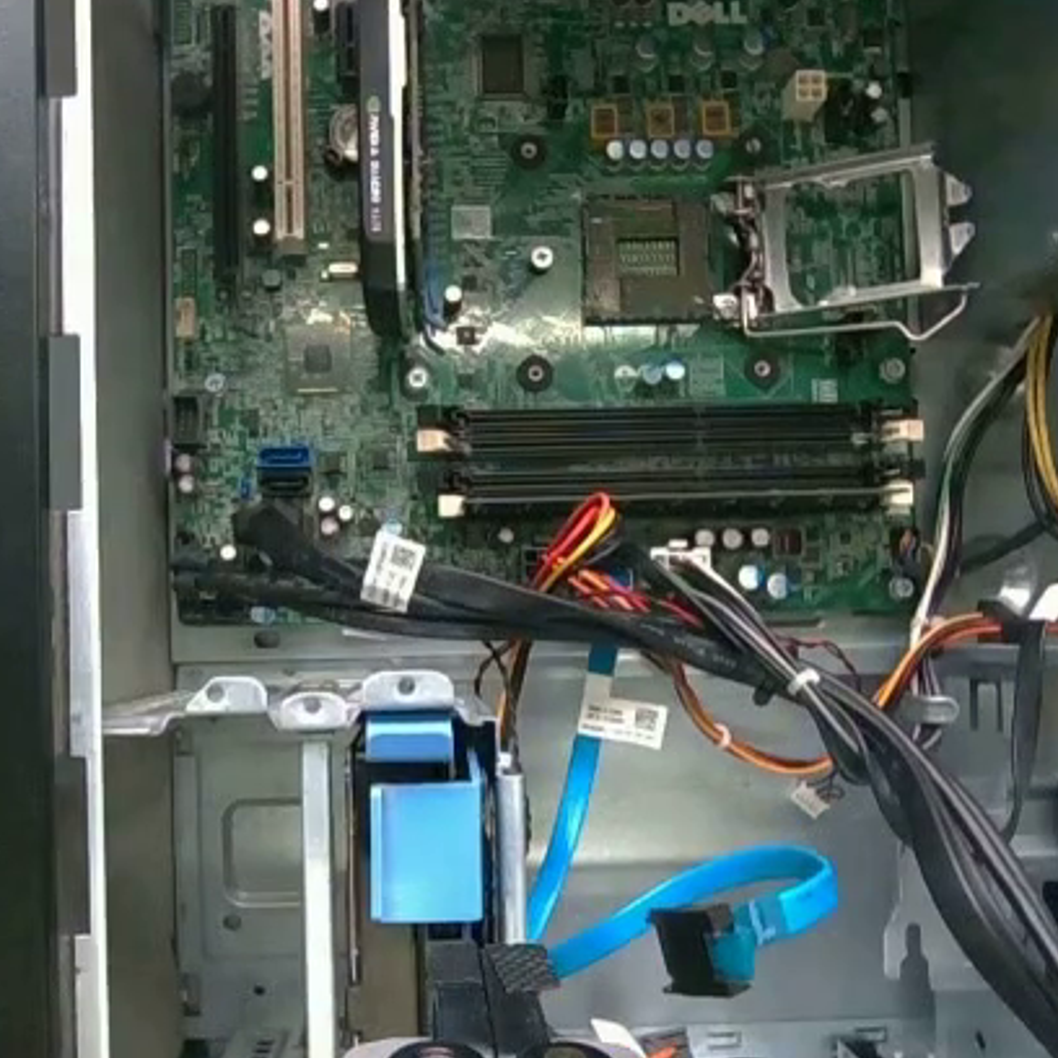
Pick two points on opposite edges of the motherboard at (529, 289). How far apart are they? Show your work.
True size ≈ 23.6 cm
Opposite edges: (175, 289), (914, 289)
Size in the image = 914 - 175 = 739 px
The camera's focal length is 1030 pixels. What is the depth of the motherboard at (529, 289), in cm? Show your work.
Distance = focal length * true size / size in the image = 1030 * 23.6 / 739 = 32.9 cm
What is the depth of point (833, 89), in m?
0.338
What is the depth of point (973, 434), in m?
0.331
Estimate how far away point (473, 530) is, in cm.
33.5
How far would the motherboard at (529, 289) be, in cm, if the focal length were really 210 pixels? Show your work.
Distance = focal length * true size / size in the image = 210 * 23.6 / 739 = 6.7 cm
